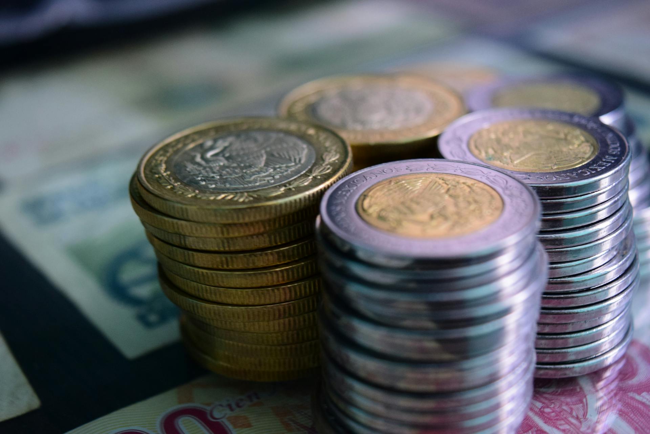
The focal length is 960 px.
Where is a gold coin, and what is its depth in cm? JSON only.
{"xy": [243, 170], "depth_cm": 12.9}
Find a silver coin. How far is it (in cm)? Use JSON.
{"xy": [426, 247], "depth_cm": 10.4}
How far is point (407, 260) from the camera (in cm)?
10.3
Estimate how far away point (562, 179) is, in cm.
12.2
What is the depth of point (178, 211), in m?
0.121
